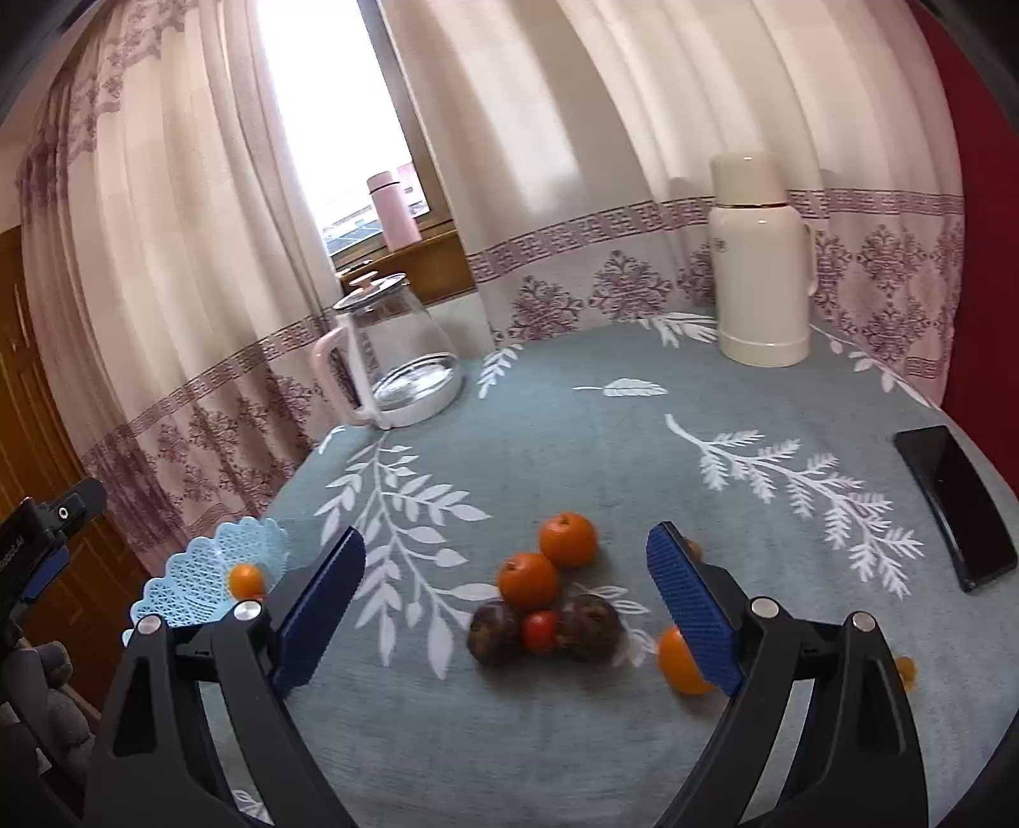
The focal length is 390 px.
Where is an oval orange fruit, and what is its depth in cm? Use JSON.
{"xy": [567, 539], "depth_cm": 24.8}
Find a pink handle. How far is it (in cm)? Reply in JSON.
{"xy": [330, 343], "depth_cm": 45.6}
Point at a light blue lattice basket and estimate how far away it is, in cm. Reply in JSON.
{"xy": [192, 593], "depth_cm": 28.9}
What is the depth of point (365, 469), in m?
0.454
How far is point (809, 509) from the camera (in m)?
0.215
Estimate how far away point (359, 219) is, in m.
0.787
